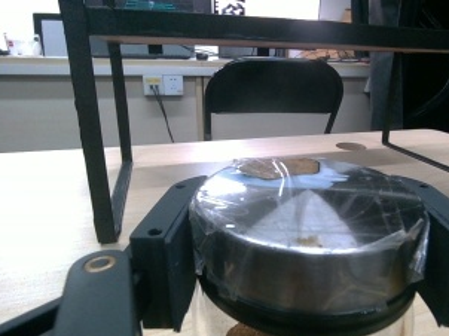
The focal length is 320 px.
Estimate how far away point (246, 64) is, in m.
0.892
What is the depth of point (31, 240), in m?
0.244
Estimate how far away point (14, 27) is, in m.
2.258
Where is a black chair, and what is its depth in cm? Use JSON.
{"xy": [272, 95], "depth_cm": 95.8}
